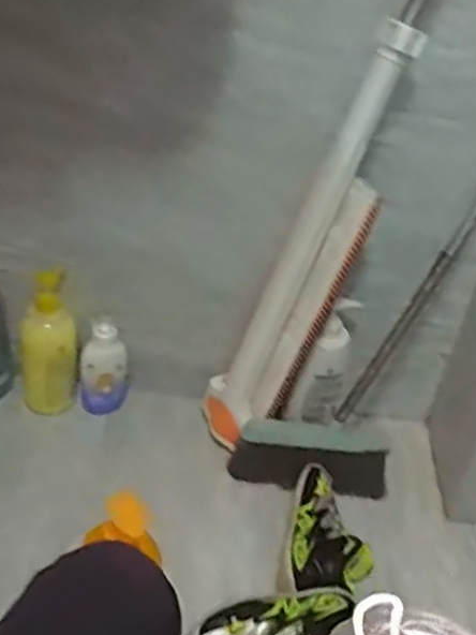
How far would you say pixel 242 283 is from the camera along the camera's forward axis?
3.807 ft

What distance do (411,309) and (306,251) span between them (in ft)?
0.584

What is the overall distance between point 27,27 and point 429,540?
91.2 centimetres

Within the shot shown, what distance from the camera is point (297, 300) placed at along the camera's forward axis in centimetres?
101.2

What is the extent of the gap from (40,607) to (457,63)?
0.767m

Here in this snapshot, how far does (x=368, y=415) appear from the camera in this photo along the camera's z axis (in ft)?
4.136

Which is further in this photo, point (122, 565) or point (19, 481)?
point (19, 481)

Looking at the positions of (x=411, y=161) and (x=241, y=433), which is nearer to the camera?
(x=411, y=161)

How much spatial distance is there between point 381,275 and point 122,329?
17.43 inches

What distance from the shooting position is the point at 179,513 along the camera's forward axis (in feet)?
3.569

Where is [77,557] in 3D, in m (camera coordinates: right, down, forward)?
(-0.114, 0.170, 0.513)

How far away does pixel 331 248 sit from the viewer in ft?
3.132

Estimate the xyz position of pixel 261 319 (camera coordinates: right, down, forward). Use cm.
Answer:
(3.7, 0.2, 108.6)

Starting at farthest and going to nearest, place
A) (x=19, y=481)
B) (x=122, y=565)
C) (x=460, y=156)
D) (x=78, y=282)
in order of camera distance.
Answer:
(x=78, y=282), (x=19, y=481), (x=460, y=156), (x=122, y=565)

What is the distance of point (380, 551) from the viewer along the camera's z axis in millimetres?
1076

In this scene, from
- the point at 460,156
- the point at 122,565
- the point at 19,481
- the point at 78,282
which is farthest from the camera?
the point at 78,282

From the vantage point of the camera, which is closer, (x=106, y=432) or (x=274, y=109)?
(x=274, y=109)

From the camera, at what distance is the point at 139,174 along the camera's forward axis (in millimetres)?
1039

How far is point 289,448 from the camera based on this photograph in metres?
1.074

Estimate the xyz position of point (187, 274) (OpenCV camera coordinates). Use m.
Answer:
(-0.084, -0.074, 1.157)

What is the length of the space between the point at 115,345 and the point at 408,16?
65.4 cm

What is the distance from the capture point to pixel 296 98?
3.119 ft

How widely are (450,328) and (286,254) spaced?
321 millimetres
